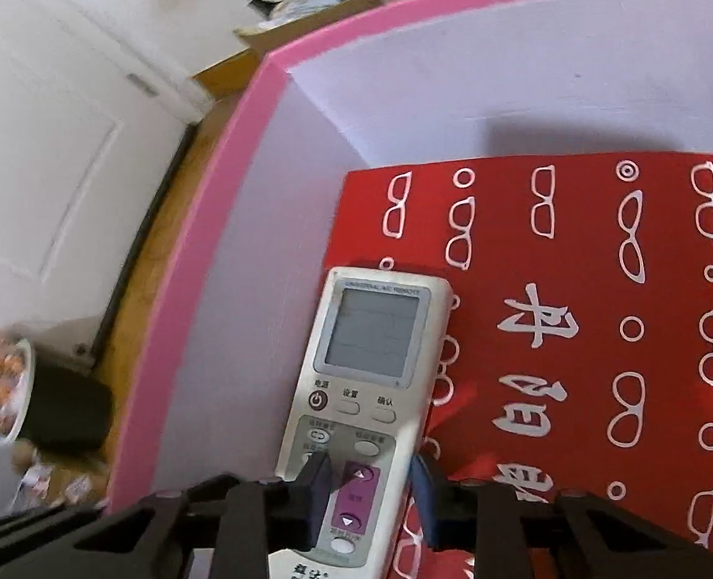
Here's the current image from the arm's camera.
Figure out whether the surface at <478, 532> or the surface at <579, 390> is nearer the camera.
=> surface at <478, 532>
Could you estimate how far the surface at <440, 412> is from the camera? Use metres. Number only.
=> 0.173
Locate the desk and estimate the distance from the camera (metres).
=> Not in the image
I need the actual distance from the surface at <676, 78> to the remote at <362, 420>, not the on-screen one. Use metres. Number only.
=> 0.194
